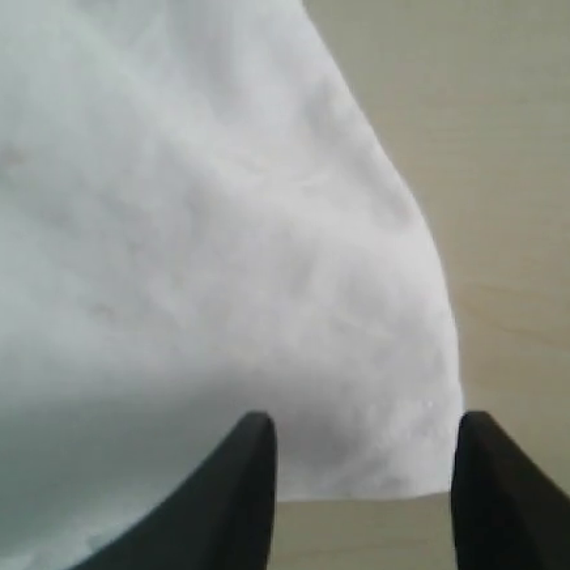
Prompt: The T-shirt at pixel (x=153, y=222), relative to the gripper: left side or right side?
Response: left

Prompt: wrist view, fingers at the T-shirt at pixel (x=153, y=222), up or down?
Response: up

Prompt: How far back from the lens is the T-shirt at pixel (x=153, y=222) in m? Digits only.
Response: 0.154

